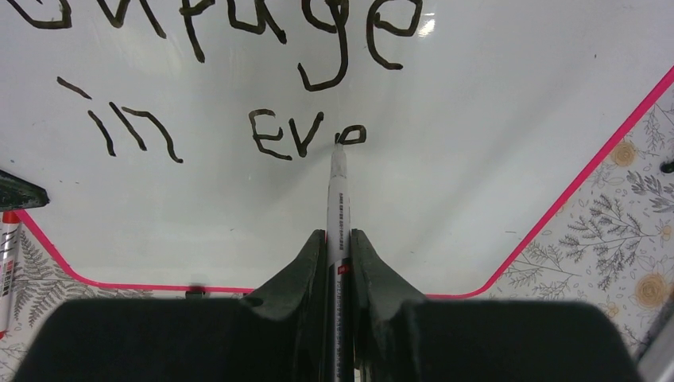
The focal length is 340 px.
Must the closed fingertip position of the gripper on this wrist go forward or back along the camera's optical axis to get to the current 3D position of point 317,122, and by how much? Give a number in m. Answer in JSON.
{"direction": "forward", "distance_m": 0.023}

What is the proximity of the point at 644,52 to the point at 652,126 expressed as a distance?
1.007ft

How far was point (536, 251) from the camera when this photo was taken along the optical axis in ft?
1.183

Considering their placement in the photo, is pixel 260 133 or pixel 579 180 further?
pixel 579 180

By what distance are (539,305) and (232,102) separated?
0.157 metres

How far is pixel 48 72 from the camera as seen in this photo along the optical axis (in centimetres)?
14.9

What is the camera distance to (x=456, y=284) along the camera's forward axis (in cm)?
29.8

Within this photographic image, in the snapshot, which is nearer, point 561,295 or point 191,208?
point 191,208

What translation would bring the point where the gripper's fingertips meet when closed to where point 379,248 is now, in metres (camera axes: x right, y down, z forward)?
(0.030, 0.021, 0.105)

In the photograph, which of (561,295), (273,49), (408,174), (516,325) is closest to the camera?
(516,325)

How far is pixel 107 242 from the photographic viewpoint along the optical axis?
0.785ft

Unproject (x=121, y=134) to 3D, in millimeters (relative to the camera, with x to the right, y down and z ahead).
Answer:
(-112, -31, 174)

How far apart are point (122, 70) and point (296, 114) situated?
0.256ft

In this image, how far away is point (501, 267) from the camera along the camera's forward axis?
0.281m

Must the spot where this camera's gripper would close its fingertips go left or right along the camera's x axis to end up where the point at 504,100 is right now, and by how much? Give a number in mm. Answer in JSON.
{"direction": "right", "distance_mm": 81}

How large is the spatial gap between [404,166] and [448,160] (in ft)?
0.080

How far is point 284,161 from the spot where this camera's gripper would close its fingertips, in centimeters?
6.3

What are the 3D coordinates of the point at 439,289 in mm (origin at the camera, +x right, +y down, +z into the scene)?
(87, 83, 303)

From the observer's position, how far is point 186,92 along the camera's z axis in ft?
0.519

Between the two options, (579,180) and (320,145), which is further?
(579,180)

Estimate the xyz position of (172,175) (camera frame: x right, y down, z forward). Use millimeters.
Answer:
(-96, -11, 196)

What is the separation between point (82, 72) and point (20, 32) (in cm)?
2.3

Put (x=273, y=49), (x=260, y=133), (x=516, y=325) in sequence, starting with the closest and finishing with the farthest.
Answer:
1. (x=516, y=325)
2. (x=273, y=49)
3. (x=260, y=133)

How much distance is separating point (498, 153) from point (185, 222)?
0.649 feet

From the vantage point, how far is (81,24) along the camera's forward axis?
0.135 metres

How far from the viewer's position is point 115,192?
204 mm

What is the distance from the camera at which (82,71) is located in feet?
0.490
